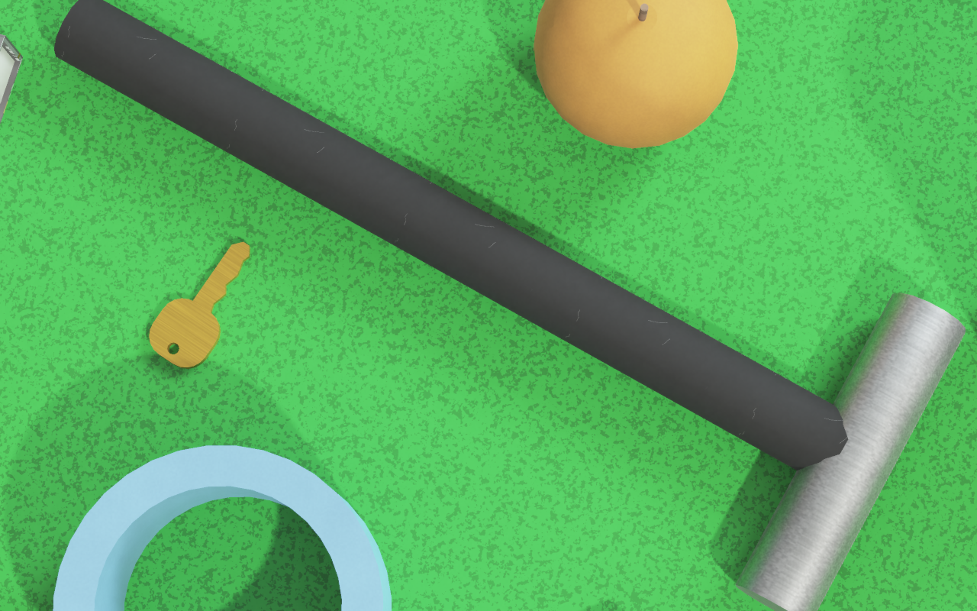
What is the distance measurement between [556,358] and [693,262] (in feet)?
0.187

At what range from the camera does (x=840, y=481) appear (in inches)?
24.42

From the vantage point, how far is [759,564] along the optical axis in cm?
62.1

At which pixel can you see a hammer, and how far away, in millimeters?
(569,300), 632 millimeters

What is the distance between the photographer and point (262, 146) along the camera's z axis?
25.29 inches

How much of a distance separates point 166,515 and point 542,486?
0.124 metres

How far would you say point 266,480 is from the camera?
60.0cm

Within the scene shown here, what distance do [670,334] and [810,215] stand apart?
0.237 feet

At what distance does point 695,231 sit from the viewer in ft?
2.169

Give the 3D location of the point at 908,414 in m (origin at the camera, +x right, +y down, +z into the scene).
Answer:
(0.136, 0.035, 0.626)

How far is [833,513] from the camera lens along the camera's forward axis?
2.030ft

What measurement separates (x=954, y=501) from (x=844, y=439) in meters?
0.051

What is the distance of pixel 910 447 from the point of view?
2.128 feet

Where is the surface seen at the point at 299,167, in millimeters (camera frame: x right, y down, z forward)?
(-62, -46, 641)

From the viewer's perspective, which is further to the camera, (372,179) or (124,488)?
(372,179)

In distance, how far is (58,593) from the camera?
59.4 centimetres

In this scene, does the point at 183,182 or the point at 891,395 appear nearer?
the point at 891,395

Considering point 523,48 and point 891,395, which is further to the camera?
point 523,48
